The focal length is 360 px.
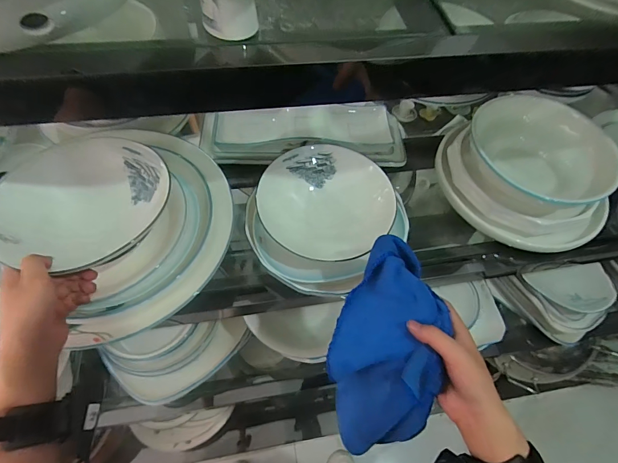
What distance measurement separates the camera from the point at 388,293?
43.5 cm

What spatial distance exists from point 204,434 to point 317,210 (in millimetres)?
944

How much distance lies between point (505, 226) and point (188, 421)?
1058 millimetres

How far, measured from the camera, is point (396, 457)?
1.22 meters

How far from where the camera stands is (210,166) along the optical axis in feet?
1.95

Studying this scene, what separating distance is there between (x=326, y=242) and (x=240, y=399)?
190.9 centimetres

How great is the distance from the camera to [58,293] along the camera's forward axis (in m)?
0.42

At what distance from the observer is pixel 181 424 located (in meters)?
1.10

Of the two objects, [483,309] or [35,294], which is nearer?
[35,294]

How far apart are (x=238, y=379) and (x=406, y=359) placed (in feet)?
3.24

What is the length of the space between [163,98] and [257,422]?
195.7cm

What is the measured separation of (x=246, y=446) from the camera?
2.02 m

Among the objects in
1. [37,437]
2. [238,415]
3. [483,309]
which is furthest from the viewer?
[238,415]

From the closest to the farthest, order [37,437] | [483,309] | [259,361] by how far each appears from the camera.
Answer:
1. [37,437]
2. [483,309]
3. [259,361]

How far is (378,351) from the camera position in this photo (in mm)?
420

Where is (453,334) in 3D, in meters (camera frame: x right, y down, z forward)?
(0.161, 0.115, 0.400)

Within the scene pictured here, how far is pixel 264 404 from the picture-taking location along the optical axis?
2115mm

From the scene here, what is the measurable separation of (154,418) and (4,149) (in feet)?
2.90

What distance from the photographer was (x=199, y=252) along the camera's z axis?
1.701ft

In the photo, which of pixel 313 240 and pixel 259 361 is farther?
pixel 259 361

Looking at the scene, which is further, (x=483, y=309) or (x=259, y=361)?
(x=259, y=361)

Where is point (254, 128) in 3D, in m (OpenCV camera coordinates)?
(-0.112, -0.210, 0.727)

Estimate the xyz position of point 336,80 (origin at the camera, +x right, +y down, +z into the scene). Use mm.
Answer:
(47, -263, 619)
